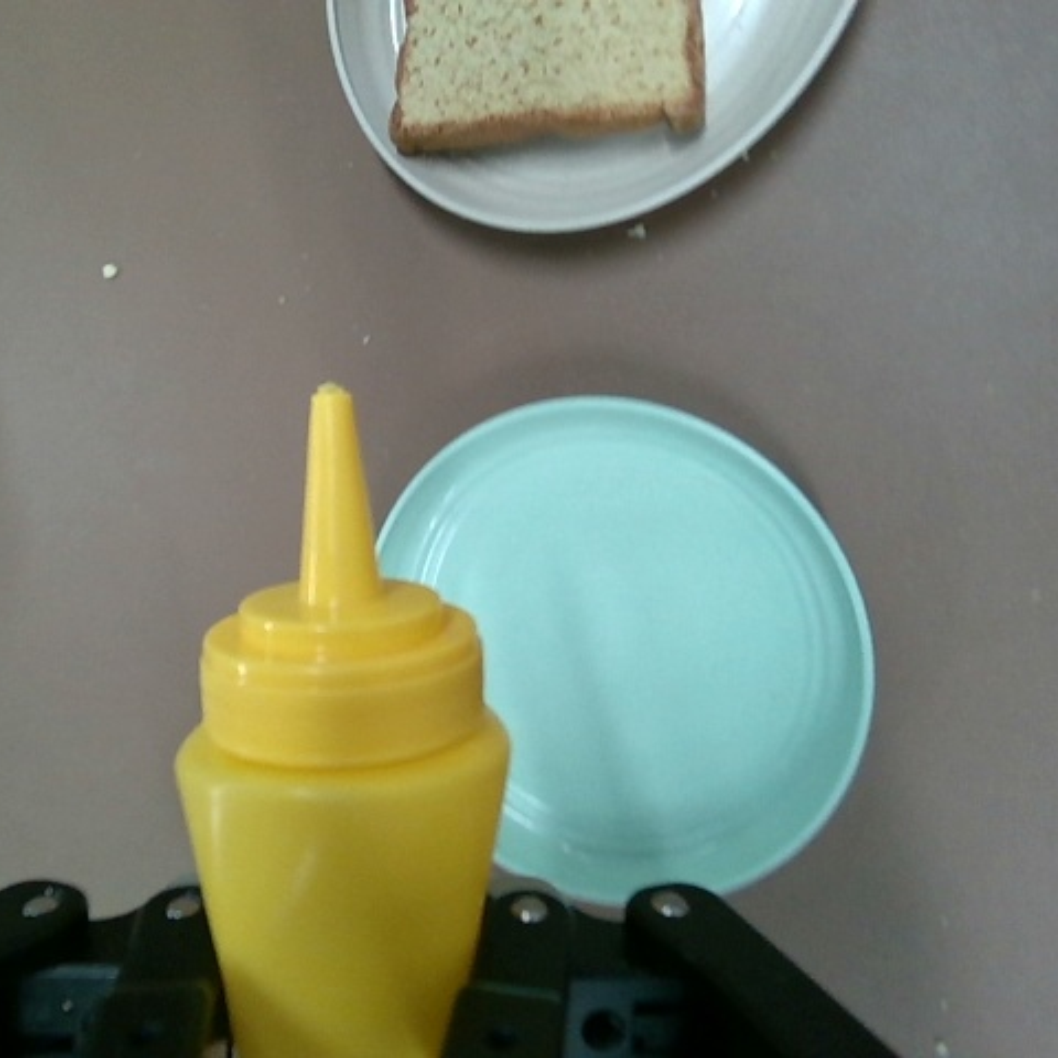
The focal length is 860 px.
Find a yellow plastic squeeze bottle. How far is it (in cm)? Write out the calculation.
Position in the image: (342, 770)
Edge pixels: (203, 707), (505, 759)
Apparent span = √((505 - 203)² + (759 - 707)²) = 306 px
Real span ≈ 3.5 cm
Distance from the camera = focal length · real span / apparent span = 860 · 3.5 / 306 = 9.8 cm
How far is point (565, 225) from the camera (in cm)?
30.8
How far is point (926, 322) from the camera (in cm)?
28.5
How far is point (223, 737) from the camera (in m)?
0.095
